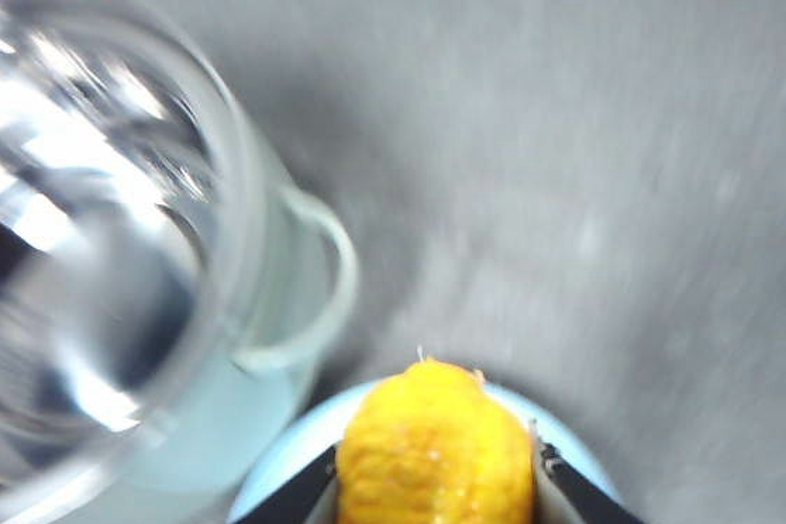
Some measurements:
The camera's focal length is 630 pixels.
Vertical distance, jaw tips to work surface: 208 millimeters
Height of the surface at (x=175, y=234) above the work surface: 36 millimeters
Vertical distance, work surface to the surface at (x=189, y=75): 134 millimeters
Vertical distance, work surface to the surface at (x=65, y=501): 134 millimeters
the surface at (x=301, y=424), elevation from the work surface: 27 millimeters
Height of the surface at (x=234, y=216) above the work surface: 134 millimeters
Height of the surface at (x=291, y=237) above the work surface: 117 millimeters
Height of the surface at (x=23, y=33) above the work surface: 130 millimeters
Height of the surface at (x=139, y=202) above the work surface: 36 millimeters
